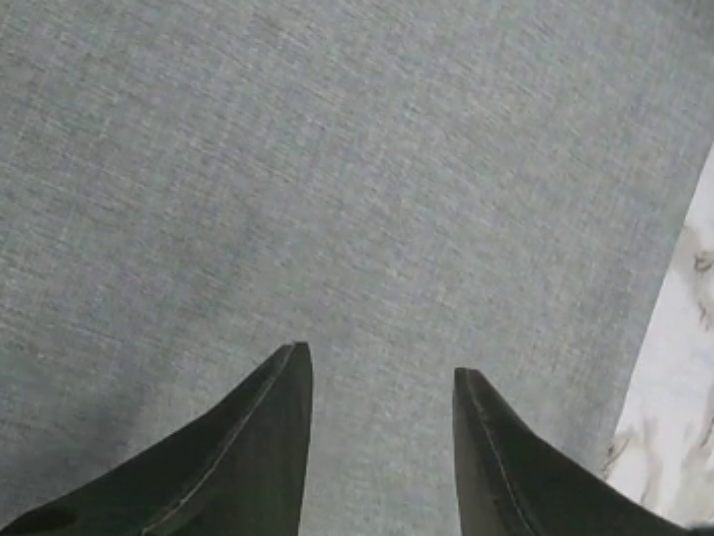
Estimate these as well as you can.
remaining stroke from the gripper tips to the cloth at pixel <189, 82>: 8 centimetres.
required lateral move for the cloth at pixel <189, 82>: Left.
